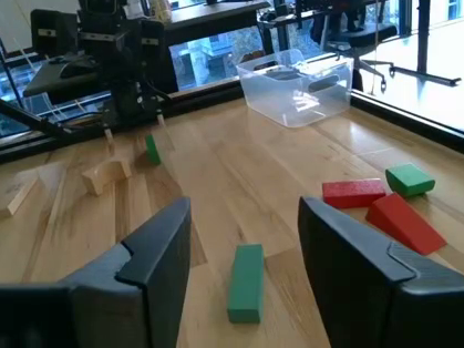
- Teleop here, how wide is the green block at column 246, row 282 so I can set the jaws?
- approximately 2.6 cm
- The green block at column 246, row 282 is how far from the camera?
- approximately 29.4 cm
- What is the Euclidean distance between the green block at column 246, row 282 and the red block at column 391, row 215?
- approximately 14.8 cm
